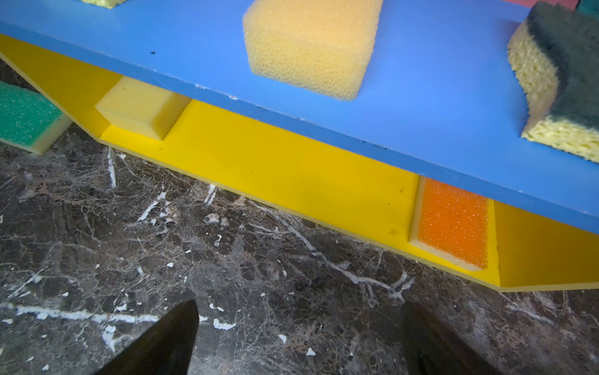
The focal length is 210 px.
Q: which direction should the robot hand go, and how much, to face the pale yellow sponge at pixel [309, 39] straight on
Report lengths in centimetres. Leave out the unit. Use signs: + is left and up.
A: (-0.8, 10.5)
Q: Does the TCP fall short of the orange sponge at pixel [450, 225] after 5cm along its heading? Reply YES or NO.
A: YES
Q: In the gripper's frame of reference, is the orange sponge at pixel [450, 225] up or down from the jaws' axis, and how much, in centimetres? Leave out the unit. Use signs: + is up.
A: -4.1
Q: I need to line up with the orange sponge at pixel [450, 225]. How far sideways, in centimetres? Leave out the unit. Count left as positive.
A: -16.5
